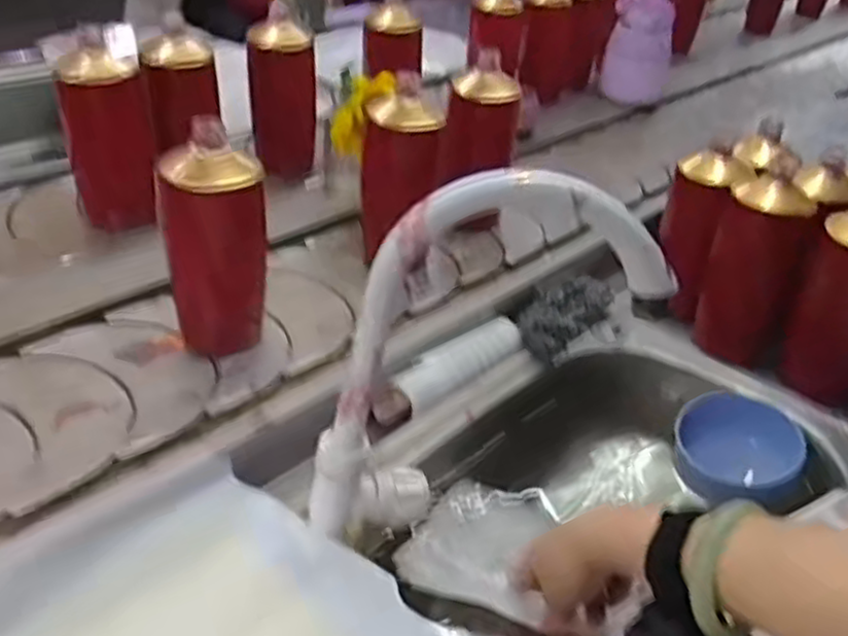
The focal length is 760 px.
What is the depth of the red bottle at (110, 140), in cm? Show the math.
Endpoints: (89, 28), (128, 230)
Real span ≈ 22.0 cm
Span in pixels = √((128 − 89)² + (230 − 28)²) = 206 px
Depth = focal length × real span / span in pixels = 760 × 22.0 / 206 = 81.2 cm
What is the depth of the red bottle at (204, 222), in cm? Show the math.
Endpoints: (208, 115), (216, 359)
Real span ≈ 20.5 cm
Span in pixels = √((216 − 208)² + (359 − 115)²) = 244 px
Depth = focal length × real span / span in pixels = 760 × 20.5 / 244 = 63.9 cm
